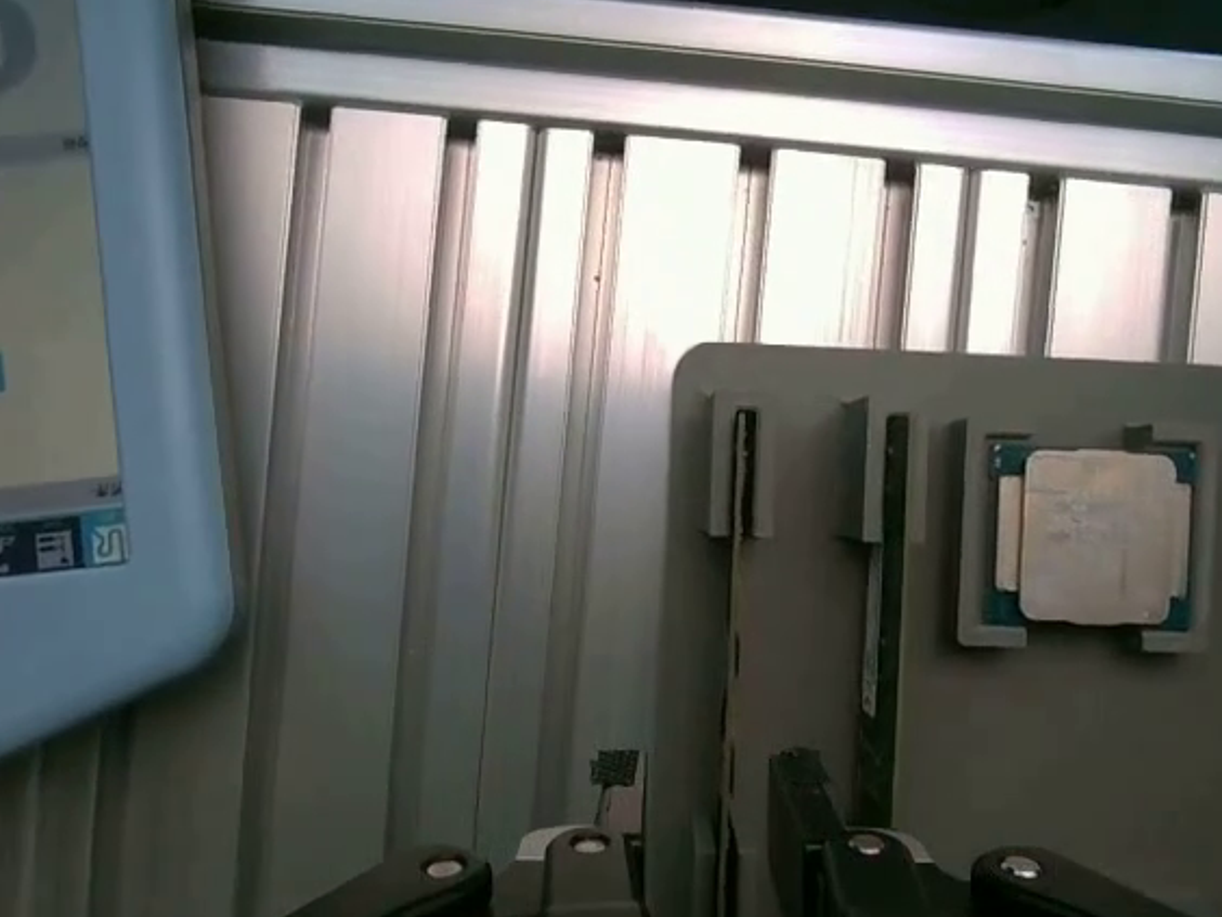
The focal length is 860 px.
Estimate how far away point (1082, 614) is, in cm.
21.1
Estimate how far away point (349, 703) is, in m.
0.226
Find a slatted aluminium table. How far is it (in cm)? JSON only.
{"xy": [486, 395], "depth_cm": 22.9}
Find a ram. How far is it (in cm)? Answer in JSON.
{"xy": [735, 638], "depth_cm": 21.7}
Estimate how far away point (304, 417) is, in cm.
22.8
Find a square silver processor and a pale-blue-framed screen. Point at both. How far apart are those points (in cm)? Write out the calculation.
Square silver processor: at (1093, 536), depth ≈ 21.1 cm
Pale-blue-framed screen: at (53, 395), depth ≈ 19.5 cm
Offset across the image ≈ 25.0 cm
Depth offset = 21.1 − 19.5 = 1.6 cm
Straight-line distance = √(offset across the image² + depth offset²) = √(25.0² + 1.6²) = 25.1 cm
